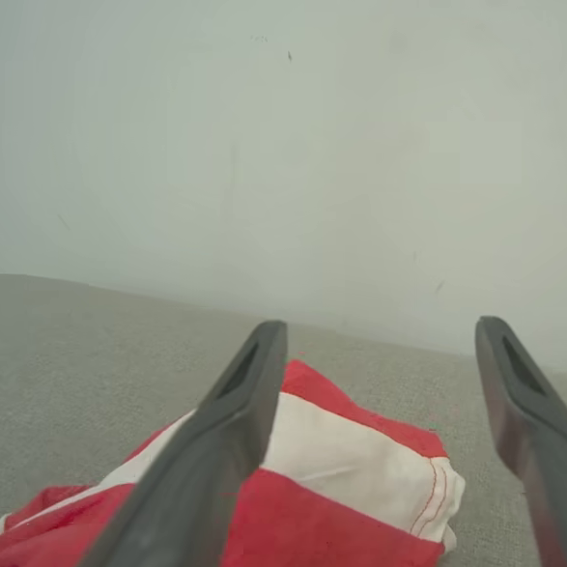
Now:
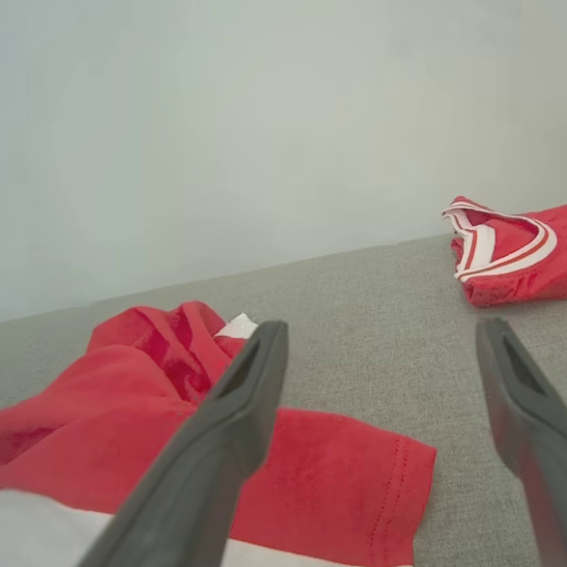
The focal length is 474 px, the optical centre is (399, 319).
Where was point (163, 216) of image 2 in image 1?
[356, 253]
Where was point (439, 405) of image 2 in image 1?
out of view
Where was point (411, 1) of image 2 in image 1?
out of view
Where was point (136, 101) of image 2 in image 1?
[377, 130]
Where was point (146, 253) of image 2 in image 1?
[323, 282]
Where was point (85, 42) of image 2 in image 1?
[350, 54]
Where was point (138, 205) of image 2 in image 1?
[336, 233]
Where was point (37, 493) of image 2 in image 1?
out of view
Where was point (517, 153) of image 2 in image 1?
out of view
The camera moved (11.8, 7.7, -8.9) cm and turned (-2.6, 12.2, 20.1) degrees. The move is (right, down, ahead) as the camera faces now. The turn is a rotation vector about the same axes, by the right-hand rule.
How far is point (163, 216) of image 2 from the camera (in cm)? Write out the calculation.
Same point in image 1: (356, 253)
Lens distortion: small
With the camera's turn undone = (356, 253) rotated by (2.6, -12.2, -20.1) degrees = (226, 266)
Disparity in x = 226 − 163 = 63 px
Pixels from centre = 226 − 399 = -173 px
Depth = (focal length × move right − pixels from centre × move ahead) / disparity = (474 × 11.8 − (-173) × (-8.9)) / 63 = (5593.2 − 1539.7) / 63 = 4053.5 / 63 = 64.3 cm
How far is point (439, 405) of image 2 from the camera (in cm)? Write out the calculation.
Same point in image 1: out of view, so can't triangulate
Depth by eye ≈ 26.8 cm
